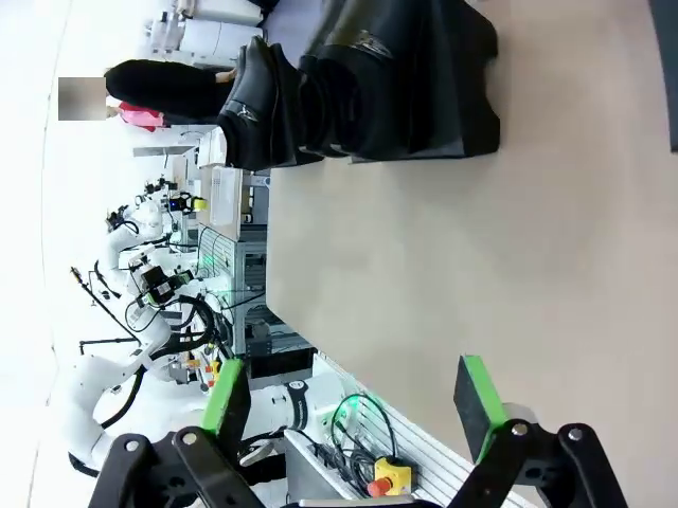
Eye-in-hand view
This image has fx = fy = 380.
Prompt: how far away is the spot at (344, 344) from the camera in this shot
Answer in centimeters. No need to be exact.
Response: About 69 centimeters.

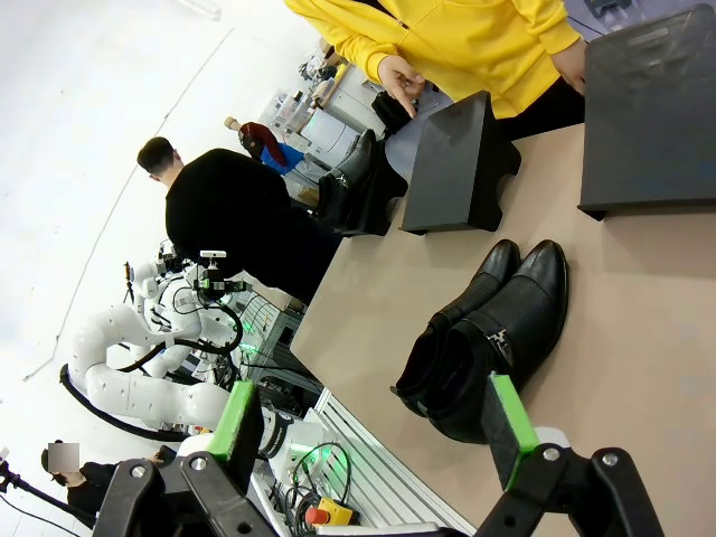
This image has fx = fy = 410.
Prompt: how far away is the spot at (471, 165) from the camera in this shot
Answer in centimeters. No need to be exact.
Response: About 63 centimeters.

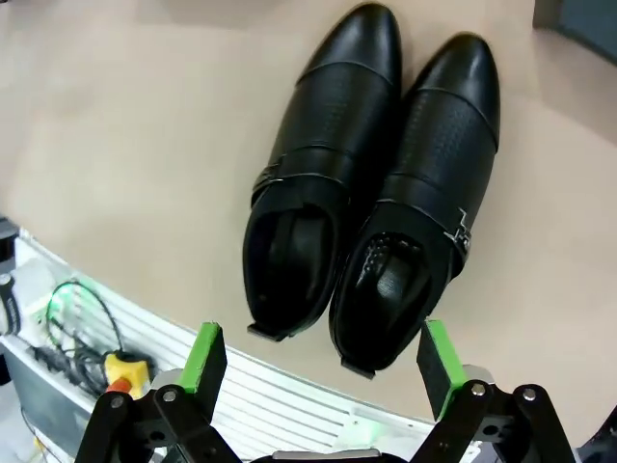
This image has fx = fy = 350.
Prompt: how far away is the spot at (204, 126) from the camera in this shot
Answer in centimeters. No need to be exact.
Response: About 32 centimeters.

